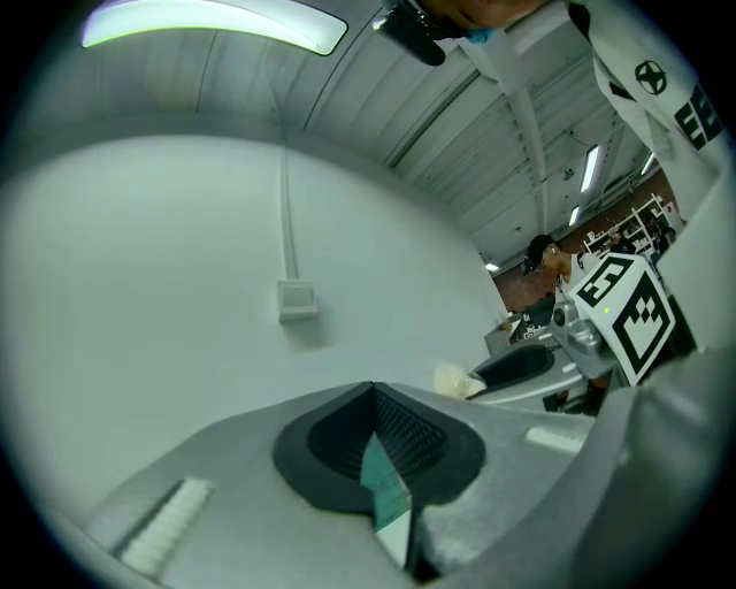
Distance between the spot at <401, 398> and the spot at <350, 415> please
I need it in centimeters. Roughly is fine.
About 3 cm.
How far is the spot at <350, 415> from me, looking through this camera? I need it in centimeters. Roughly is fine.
About 8 cm.
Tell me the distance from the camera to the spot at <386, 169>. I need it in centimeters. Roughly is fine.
About 129 cm.
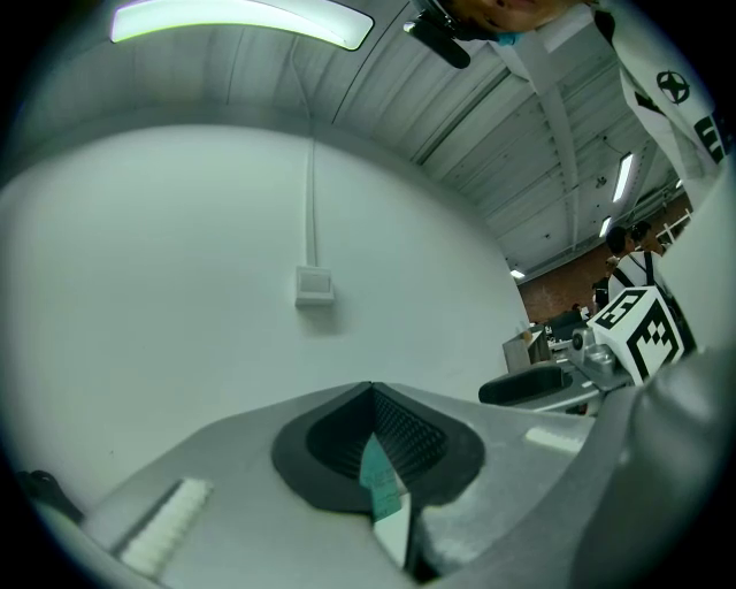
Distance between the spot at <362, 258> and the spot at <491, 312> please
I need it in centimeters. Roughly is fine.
About 88 cm.
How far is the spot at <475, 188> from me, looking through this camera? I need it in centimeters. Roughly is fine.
About 161 cm.
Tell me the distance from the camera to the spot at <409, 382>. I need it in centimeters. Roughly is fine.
About 46 cm.
